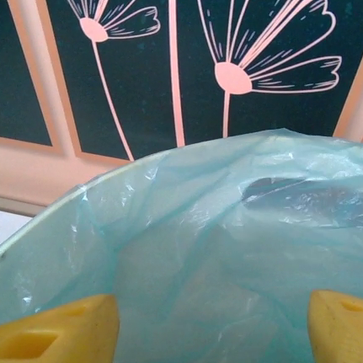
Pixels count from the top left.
The image puts the blue bag located at x=272, y=234 at a depth of 19.9 cm.
The distance from the camera to the spot at x=239, y=235 is 20.0 cm.
Going straight from the blue bag located at x=272, y=234 to the spot at x=66, y=60 covers 30.1 cm.
